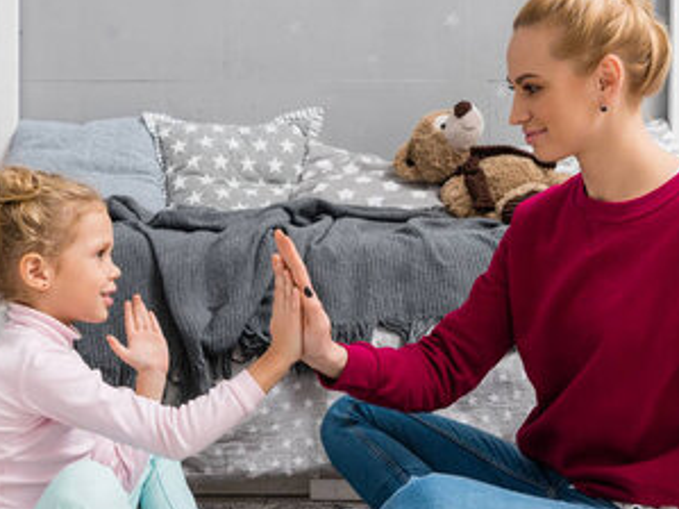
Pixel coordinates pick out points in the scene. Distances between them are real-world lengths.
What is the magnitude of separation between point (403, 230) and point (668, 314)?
93 centimetres

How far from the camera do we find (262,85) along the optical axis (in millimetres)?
3089

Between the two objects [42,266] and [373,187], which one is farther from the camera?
[373,187]

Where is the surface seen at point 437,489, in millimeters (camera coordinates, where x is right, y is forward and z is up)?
(111, 1326, -268)

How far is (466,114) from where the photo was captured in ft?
8.58

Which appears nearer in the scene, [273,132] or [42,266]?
[42,266]

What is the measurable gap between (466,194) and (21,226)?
1.24 m

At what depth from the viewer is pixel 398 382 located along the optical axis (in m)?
1.53

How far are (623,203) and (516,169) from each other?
110 centimetres

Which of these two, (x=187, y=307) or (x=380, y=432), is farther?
(x=187, y=307)

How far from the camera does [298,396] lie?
6.84 ft

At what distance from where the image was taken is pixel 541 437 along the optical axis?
5.01 ft

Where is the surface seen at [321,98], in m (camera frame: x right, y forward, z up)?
(-0.05, 3.09, 0.41)

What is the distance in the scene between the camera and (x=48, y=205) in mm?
1509

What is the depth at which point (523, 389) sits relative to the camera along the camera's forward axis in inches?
82.7

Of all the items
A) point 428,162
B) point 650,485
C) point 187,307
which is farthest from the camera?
point 428,162

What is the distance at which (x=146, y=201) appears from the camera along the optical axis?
2.70 metres

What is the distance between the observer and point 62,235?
59.6 inches

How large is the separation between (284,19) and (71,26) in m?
0.56

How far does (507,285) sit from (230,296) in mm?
634

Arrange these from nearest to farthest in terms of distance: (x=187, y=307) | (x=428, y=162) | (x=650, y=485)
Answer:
(x=650, y=485) < (x=187, y=307) < (x=428, y=162)

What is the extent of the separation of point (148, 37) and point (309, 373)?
135cm

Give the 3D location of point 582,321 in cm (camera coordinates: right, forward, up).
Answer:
(30, 143, -8)
